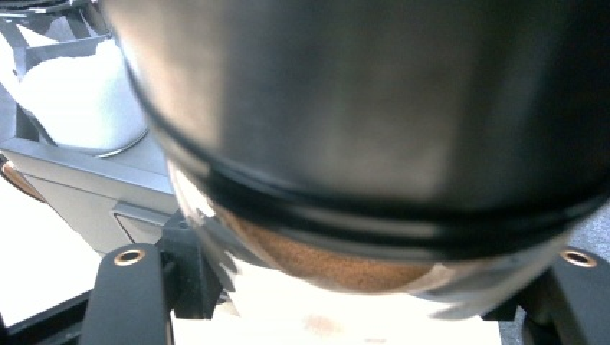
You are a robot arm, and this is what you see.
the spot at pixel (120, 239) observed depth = 205mm
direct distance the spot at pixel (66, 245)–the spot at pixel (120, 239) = 146mm
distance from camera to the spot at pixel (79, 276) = 281mm
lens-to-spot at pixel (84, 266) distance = 287mm
